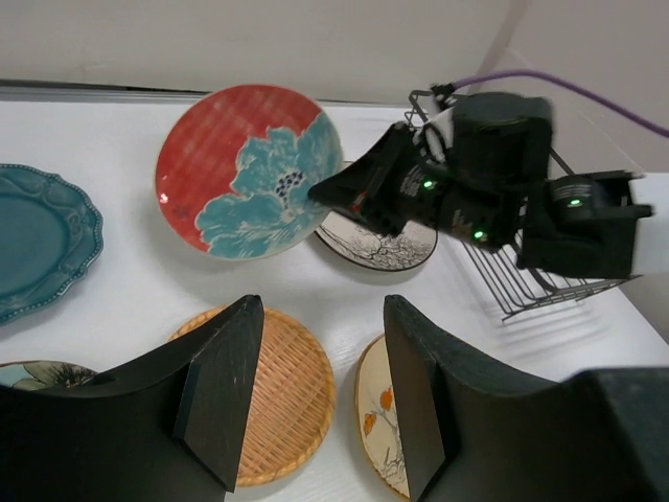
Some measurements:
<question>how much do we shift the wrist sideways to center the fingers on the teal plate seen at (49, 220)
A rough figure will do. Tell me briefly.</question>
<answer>31 cm left, roughly.</answer>
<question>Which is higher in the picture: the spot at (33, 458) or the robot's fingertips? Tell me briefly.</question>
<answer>In the picture, the robot's fingertips appear higher than the spot at (33, 458).</answer>
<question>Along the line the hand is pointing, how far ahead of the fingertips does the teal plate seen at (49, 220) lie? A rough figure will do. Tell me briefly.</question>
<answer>Around 23 cm forward.</answer>
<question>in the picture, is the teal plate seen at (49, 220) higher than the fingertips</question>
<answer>Yes.</answer>
